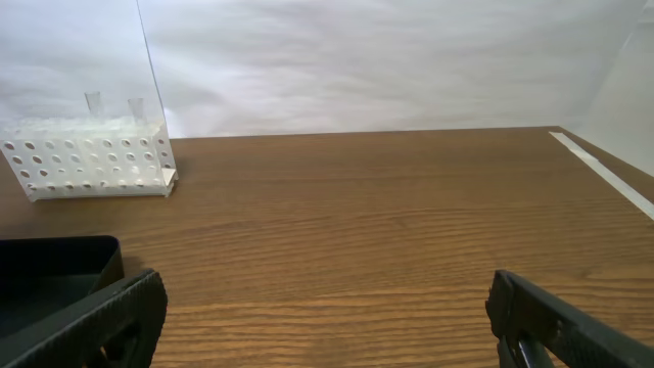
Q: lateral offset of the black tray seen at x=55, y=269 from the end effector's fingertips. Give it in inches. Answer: Left: 11 in.
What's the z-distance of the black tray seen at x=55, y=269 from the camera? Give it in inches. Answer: Approximately 12 in.
